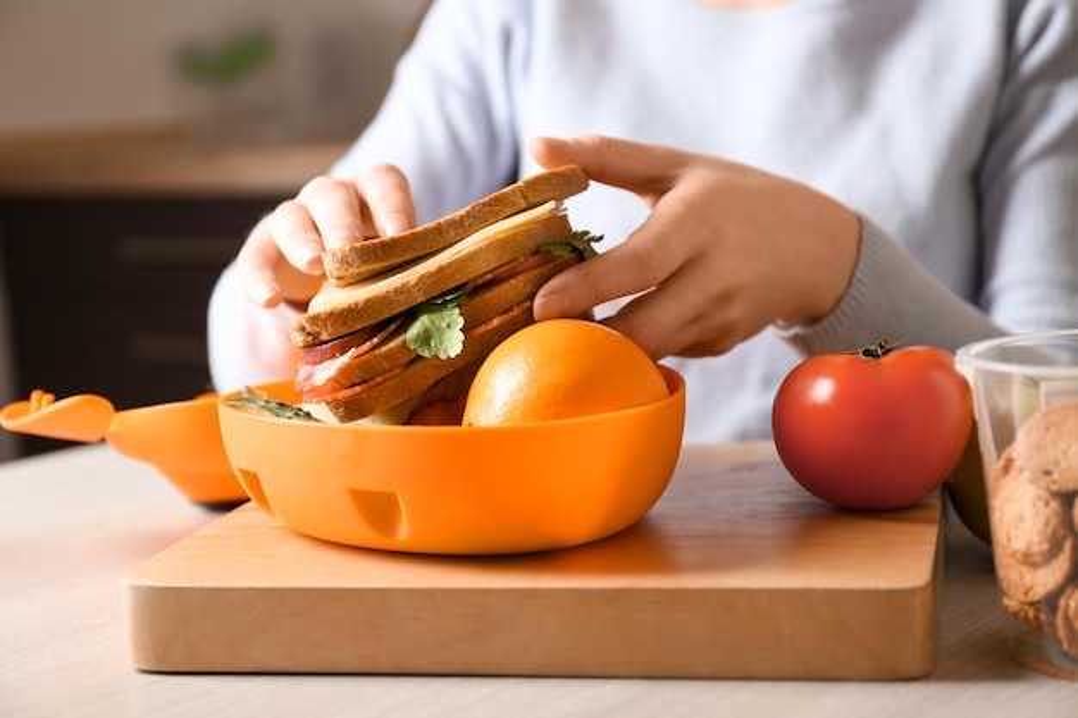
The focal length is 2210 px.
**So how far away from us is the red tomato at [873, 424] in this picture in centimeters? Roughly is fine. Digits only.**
86

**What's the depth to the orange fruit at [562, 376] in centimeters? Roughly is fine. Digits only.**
81

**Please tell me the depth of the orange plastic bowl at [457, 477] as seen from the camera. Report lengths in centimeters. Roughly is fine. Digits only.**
81

